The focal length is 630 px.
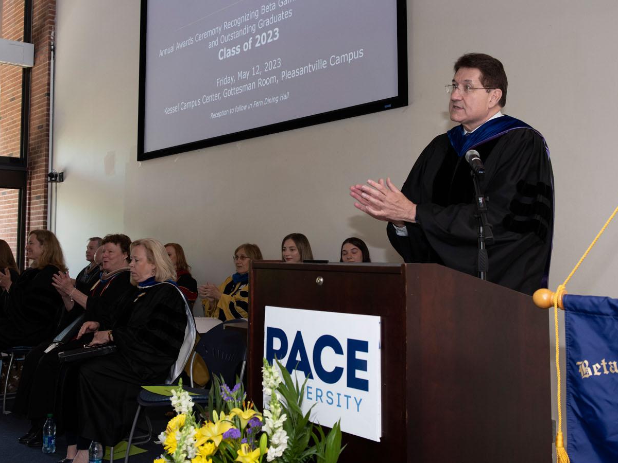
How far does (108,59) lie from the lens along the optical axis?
7.74 metres

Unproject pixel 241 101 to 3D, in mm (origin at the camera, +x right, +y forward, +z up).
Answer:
(-597, 5533, 1152)

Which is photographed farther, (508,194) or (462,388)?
(508,194)

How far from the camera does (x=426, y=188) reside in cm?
232

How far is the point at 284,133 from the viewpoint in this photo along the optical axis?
5195 mm

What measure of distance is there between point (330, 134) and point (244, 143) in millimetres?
1083

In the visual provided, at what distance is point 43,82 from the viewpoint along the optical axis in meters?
9.11

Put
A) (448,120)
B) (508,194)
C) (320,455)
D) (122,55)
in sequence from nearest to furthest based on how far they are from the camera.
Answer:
(320,455) → (508,194) → (448,120) → (122,55)

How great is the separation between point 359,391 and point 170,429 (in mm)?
407

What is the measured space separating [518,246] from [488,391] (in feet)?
1.89

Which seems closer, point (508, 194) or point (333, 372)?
point (333, 372)

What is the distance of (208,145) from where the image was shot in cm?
597

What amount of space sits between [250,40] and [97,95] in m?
3.29

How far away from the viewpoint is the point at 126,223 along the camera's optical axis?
735cm

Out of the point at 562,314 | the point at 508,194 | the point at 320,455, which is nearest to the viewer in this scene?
the point at 320,455

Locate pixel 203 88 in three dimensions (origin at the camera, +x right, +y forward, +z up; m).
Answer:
(-1.02, 6.01, 1.38)

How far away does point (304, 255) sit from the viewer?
15.4 feet

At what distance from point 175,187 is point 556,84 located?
4070mm

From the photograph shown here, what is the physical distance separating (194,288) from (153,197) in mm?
1533

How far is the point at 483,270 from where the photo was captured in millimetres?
1730

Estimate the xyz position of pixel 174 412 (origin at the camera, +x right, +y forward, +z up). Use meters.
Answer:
(-0.92, 4.27, -1.25)

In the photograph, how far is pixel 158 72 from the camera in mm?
6690

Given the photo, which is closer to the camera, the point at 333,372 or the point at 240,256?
the point at 333,372
